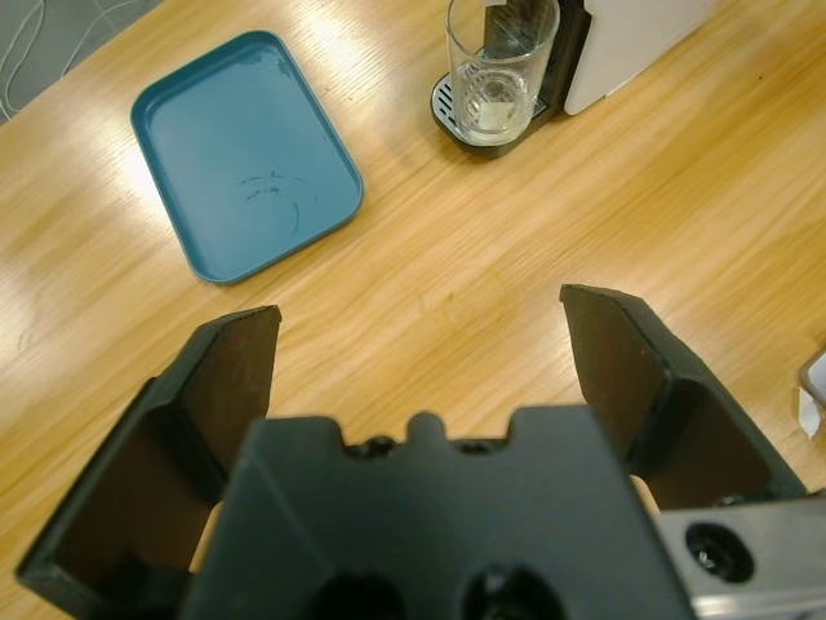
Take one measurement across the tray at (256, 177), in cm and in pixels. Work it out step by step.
Real size ≈ 17.2 cm
Opposite edges: (162, 201), (323, 112)
Apparent size = sqrt((323 - 162)^2 + (201 - 112)^2) = 184 px
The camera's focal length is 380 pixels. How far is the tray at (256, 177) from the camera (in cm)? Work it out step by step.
Distance from the camera = focal length * real size / apparent size = 380 * 17.2 / 184 = 35.5 cm
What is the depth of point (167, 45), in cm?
40.3
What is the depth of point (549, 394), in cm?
29.9
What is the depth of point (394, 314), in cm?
32.4
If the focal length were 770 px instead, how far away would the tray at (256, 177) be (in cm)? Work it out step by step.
Distance from the camera = focal length * real size / apparent size = 770 * 17.2 / 184 = 72.0 cm
